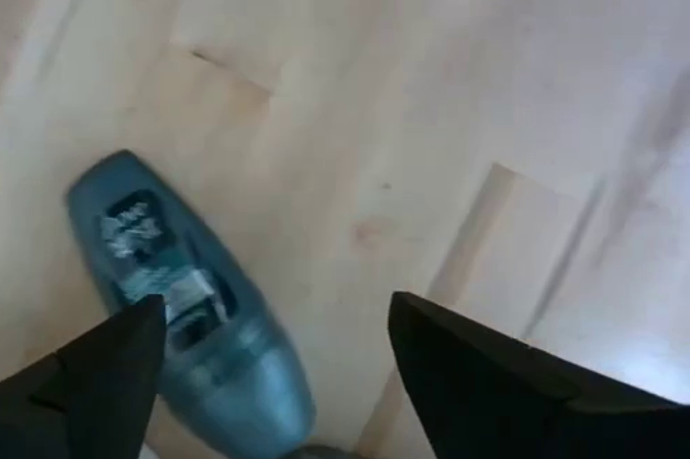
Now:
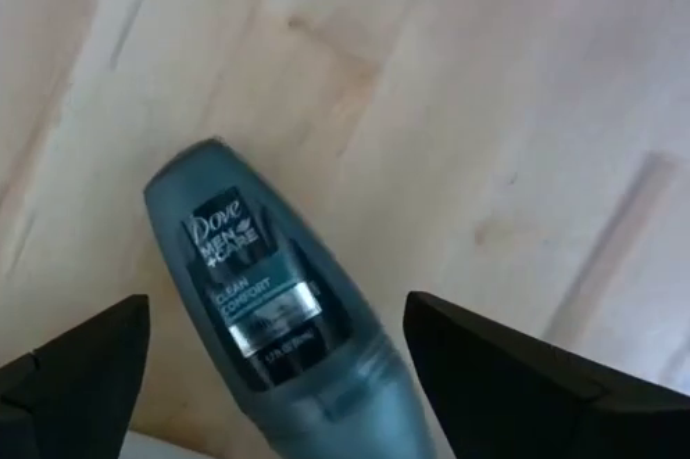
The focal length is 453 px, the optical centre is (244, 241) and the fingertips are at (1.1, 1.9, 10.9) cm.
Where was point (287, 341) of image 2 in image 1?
[181, 319]
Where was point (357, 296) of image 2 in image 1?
[244, 280]
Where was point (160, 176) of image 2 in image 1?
[77, 182]
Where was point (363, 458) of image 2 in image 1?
[253, 418]
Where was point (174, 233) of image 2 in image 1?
[89, 229]
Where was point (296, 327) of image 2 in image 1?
[190, 307]
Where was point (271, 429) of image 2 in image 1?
[171, 395]
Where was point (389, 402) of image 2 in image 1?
[270, 366]
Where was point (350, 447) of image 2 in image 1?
[237, 405]
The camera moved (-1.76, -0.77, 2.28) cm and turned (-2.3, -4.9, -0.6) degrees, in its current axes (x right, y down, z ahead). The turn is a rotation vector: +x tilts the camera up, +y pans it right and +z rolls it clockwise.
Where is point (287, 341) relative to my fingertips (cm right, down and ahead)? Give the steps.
Same point in image 1: (181, 319)
Lens distortion: small
Corrected for the turn = (181, 319) rotated by (2.3, 4.9, 0.6) degrees = (220, 299)
Shift in x = 220 - 287 = -67 px
Pixels from centre = 220 - 244 = -24 px
Depth = (focal length * move right - pixels from centre * move ahead) / shift = (453 * (-1.76) - (-24) * 2.28) / (-67) = (-797.28 - (-54.72)) / (-67) = -742.56 / (-67) = 11.1 cm
Right of the camera = (x - centre x) * depth / focal length = (287 - 244) * 11.1 / 453 = 1.1 cm
Down from the camera = (y - centre y) * depth / focal length = (341 - 241) * 11.1 / 453 = 2.5 cm
Offset = (right, down, depth) - fingertips = (1.1, 2.5, 11.1) - (1.1, 1.9, 10.9) = (0.0, 0.6, 0.2) cm
Is that point where the fingertips would close? yes
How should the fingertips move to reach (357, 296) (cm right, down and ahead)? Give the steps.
Same point in image 1: (244, 280)
Lens distortion: small
Corrected for the turn = (244, 280) rotated by (2.3, 4.9, 0.6) degrees = (282, 262)
Shift in x = 282 - 357 = -75 px
Pixels from centre = 282 - 244 = 38 px
Depth = (focal length * move right - pixels from centre * move ahead) / shift = (453 * (-1.76) - 38 * 2.28) / (-75) = (-797.28 - 86.64) / (-75) = -883.92 / (-75) = 11.8 cm
Right of the camera = (x - centre x) * depth / focal length = (357 - 244) * 11.8 / 453 = 2.9 cm
Down from the camera = (y - centre y) * depth / focal length = (296 - 241) * 11.8 / 453 = 1.4 cm
Offset = (right, down, depth) - fingertips = (2.9, 1.4, 11.8) - (1.1, 1.9, 10.9) = (1.8, -0.5, 0.9) cm
Is that point where the fingertips would close? maybe
